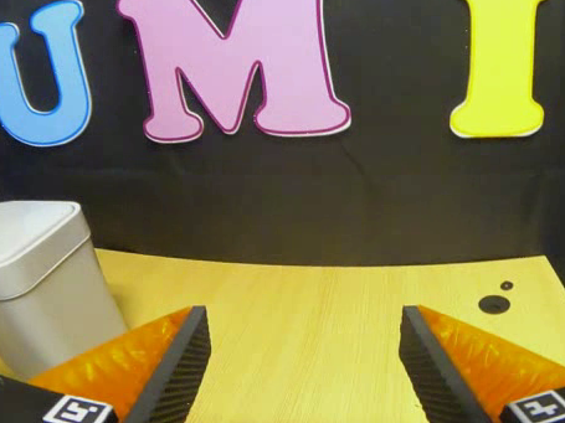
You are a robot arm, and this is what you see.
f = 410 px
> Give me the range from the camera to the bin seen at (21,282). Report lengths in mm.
375 mm.
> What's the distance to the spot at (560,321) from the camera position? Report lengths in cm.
48.5 cm.
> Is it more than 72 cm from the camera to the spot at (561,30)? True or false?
False.
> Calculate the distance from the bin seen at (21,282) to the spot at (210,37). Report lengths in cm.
45.8 cm.
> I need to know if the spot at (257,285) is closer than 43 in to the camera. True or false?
True.
